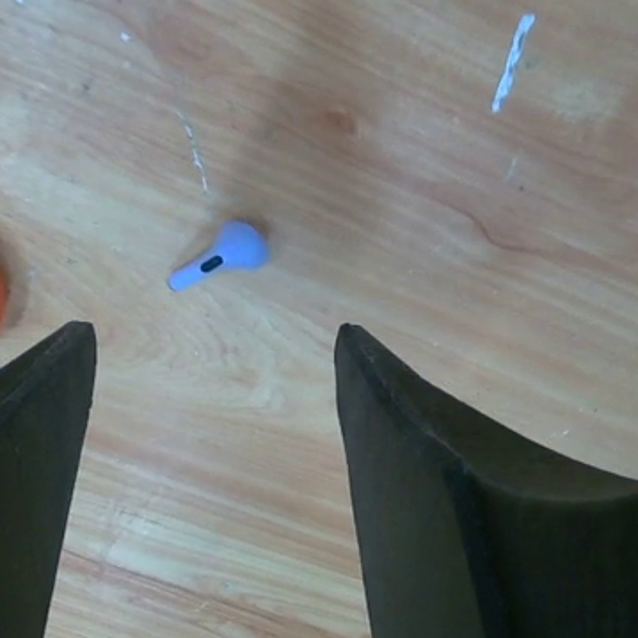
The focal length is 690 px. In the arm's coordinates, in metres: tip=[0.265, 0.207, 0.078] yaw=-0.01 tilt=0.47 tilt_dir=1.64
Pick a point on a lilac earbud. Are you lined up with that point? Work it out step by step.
Lilac earbud: pixel (239, 247)
Spot straight below the gripper: (229, 246)
Gap right in the picture ~ 0.003 m
Gap up in the picture ~ 0.000 m
Picture right, in the arm's axes = (cos(yaw), sin(yaw)) = (cos(-0.01), sin(-0.01)) = (1.000, -0.010)
Picture up, in the arm's axes = (-sin(yaw), cos(yaw)) = (0.010, 1.000)
Move = gap right * picture right + gap up * picture up = 0.003 * (1.000, -0.010) + 0.000 * (0.010, 1.000) = (0.003, 0.000) m
Target = tip + move = (0.265, 0.207) + (0.003, 0.000) = (0.268, 0.207) m
Distance to move = sqrt(0.003**2 + 0.000**2) = 0.003 m
Lined up (within 0.02 m)? 0.003 < 0.02, so yes
